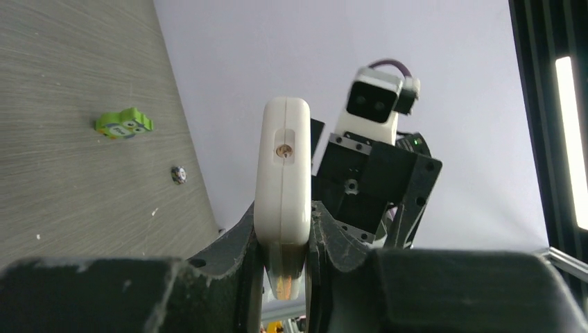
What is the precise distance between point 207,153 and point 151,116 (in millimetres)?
248

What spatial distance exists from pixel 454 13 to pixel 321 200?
2.593ft

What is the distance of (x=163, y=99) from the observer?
70.6cm

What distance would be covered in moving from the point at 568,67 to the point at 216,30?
229.7 centimetres

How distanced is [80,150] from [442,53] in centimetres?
85.9

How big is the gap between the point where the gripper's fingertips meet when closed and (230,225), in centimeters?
77.7

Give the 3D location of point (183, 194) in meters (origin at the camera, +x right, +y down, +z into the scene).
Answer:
(-0.256, 0.063, 0.692)

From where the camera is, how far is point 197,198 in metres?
0.77

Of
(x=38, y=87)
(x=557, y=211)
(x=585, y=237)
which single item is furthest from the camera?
(x=557, y=211)

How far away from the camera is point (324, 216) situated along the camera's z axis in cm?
11.2

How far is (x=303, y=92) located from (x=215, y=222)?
1.459 ft

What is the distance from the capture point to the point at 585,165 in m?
2.01

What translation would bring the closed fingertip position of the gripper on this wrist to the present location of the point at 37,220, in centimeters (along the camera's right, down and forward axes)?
(-27.7, 3.9, 17.4)

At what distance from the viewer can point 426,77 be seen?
2.694ft

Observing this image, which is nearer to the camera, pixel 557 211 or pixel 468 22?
pixel 468 22

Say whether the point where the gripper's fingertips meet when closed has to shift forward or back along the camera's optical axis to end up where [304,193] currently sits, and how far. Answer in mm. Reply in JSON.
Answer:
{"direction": "back", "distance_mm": 54}

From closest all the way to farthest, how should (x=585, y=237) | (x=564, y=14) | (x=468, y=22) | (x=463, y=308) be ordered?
(x=463, y=308) < (x=468, y=22) < (x=564, y=14) < (x=585, y=237)

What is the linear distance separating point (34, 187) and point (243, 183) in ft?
1.84

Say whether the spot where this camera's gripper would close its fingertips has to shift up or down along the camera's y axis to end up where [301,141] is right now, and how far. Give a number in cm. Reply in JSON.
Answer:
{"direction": "up", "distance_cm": 2.7}

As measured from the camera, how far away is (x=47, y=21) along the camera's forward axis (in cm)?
40.5

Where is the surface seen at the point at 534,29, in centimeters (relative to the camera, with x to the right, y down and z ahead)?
(172.7, -99.0, 212.9)

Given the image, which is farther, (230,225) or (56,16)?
(230,225)

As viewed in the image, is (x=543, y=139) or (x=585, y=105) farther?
(x=543, y=139)

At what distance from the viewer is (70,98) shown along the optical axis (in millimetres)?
413

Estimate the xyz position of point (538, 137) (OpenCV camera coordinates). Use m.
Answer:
(1.893, -0.234, 2.293)

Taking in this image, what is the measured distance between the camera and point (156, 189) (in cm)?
57.9

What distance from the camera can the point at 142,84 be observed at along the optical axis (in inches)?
24.56
